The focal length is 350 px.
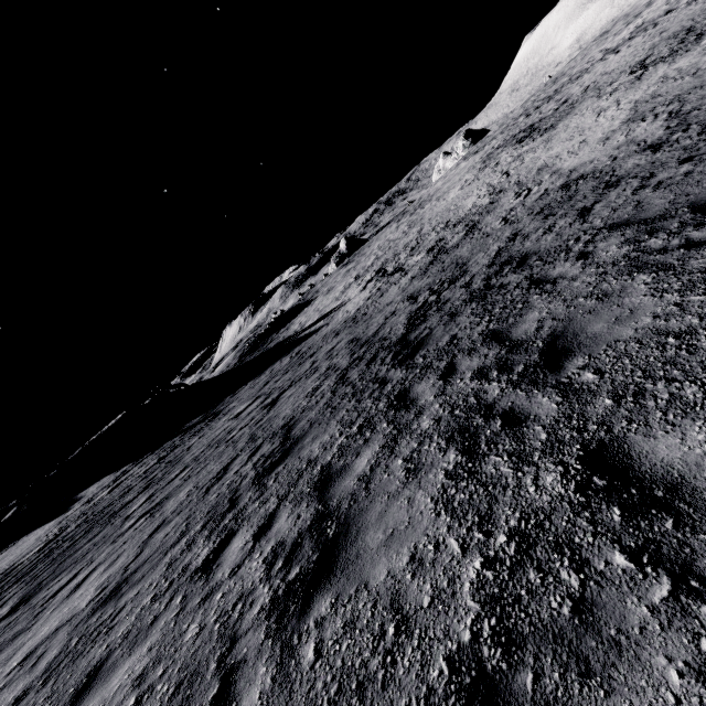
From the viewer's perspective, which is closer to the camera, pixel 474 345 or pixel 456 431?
pixel 456 431

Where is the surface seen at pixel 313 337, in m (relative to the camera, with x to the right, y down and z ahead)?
(-2.82, -1.15, 25.39)

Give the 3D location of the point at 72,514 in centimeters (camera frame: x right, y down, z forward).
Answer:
(-1576, 907, 1981)

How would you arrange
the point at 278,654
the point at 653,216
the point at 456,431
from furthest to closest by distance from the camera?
the point at 653,216, the point at 456,431, the point at 278,654

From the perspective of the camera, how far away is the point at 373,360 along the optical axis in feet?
34.5

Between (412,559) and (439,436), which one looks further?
(439,436)

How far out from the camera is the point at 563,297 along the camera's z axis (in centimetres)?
649

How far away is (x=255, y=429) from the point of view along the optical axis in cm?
1173

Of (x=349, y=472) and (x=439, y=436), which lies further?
(x=349, y=472)

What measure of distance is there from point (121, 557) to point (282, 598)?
6.94 metres

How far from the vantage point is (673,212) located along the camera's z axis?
6.69 metres

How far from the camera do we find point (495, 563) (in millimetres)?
2910

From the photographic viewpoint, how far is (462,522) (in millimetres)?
3465

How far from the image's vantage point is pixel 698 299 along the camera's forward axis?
421 centimetres

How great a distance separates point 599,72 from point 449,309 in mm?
43434

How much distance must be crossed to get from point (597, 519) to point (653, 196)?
28.2 ft

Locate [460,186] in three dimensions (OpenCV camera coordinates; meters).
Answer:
(12.83, -19.81, 42.12)

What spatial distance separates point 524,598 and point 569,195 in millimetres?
14466

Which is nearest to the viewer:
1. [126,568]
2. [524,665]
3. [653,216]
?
[524,665]

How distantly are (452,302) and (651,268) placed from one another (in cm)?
549

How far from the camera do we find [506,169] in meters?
28.5

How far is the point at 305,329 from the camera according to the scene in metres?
35.8

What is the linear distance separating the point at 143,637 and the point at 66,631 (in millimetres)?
3291
